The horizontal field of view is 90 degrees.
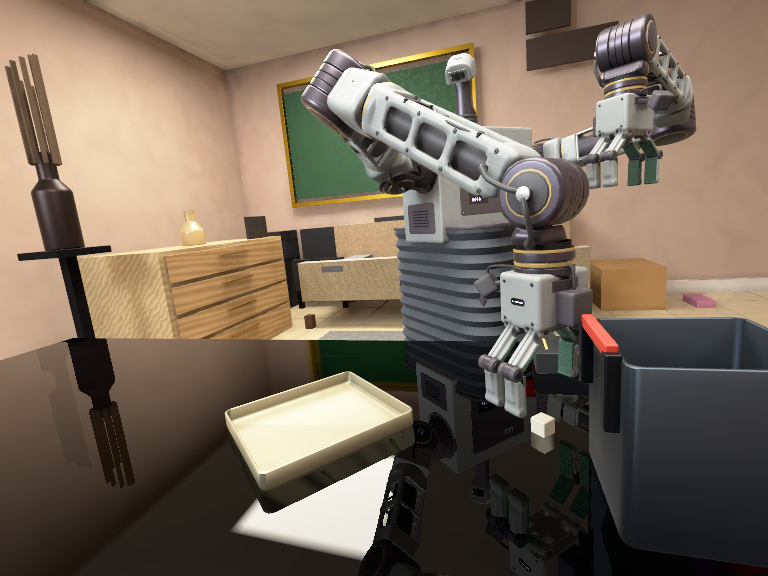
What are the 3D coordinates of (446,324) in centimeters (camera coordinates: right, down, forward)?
(17.4, 10.2, 107.9)

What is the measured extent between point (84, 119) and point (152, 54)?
1.151m

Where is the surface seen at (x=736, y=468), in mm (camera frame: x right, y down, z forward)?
(243, 124, 266)

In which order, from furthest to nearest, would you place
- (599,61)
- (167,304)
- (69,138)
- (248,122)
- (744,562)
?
1. (248,122)
2. (69,138)
3. (167,304)
4. (599,61)
5. (744,562)

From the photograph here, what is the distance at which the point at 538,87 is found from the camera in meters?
3.951

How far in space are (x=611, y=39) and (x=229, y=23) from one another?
4.269 m

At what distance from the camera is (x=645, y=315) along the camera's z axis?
10.728ft

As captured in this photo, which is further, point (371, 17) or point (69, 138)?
point (371, 17)

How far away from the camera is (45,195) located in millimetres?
2050

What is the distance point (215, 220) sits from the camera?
15.159 feet

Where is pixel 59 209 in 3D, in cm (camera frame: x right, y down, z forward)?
(-175.1, -42.4, 208.7)

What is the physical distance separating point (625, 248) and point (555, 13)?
7.851 feet

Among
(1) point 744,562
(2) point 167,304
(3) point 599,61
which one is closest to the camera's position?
(1) point 744,562

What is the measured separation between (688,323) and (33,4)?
4371 millimetres

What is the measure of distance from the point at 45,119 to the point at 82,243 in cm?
66.2

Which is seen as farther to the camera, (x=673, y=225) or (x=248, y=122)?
(x=248, y=122)

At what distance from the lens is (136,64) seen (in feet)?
12.042

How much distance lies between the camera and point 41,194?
204.5 cm

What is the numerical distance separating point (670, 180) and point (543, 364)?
4.239 metres

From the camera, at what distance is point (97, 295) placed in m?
2.627

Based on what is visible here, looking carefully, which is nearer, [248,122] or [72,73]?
[72,73]

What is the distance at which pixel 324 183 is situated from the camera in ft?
15.588

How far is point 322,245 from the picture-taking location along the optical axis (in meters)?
4.792
